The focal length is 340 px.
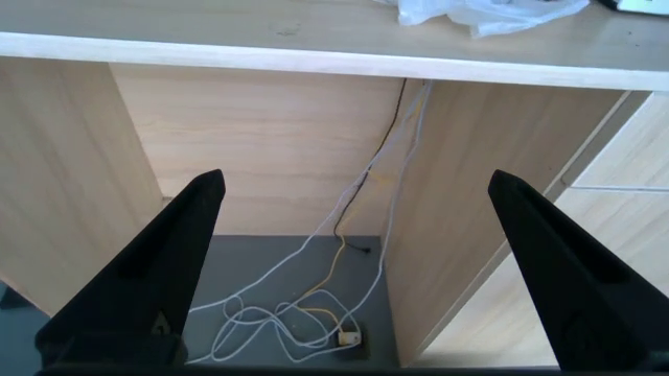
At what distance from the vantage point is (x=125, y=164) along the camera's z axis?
0.874 meters

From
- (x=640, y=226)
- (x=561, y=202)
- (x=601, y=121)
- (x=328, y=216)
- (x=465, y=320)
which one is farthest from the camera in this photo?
(x=328, y=216)

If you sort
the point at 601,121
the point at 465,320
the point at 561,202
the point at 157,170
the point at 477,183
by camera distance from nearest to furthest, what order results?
the point at 601,121, the point at 561,202, the point at 477,183, the point at 465,320, the point at 157,170

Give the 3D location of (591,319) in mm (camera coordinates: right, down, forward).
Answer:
(58, 27, 82)

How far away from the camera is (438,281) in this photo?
2.608ft

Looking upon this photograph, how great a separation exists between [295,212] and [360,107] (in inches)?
17.92

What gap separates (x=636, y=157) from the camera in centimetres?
39.0

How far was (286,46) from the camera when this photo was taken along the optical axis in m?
0.280

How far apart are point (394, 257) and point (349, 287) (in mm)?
188

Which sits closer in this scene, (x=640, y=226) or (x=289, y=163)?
(x=640, y=226)

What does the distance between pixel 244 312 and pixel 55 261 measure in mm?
562

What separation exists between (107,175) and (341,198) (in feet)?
2.119

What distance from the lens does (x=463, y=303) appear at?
0.681 meters

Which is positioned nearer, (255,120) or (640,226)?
(640,226)

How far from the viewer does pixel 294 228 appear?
126.0 centimetres

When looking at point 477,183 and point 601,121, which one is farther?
point 477,183

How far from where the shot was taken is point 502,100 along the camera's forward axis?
0.564 metres

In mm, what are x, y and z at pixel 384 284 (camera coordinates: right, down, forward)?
(159, 288, 1196)

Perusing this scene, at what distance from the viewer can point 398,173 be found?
1.071 metres

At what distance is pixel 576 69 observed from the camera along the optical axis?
0.301 metres

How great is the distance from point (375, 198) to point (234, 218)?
48.3 centimetres

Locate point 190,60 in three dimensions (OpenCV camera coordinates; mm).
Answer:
(-116, -110, 276)

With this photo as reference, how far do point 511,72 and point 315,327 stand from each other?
3.182 ft
